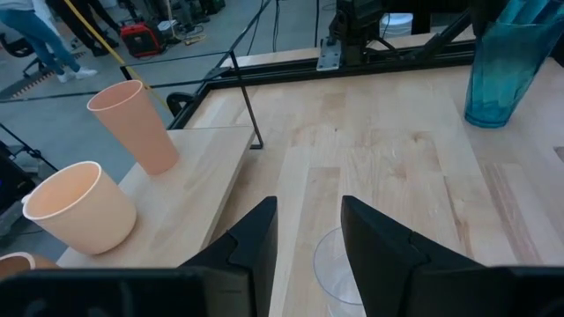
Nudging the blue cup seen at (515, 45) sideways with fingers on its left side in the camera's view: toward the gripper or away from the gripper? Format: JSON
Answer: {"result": "away from the gripper"}
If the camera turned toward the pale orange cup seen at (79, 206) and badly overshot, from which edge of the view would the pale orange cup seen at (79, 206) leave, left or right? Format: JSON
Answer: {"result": "right"}
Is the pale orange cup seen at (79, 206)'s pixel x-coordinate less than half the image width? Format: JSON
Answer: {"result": "yes"}
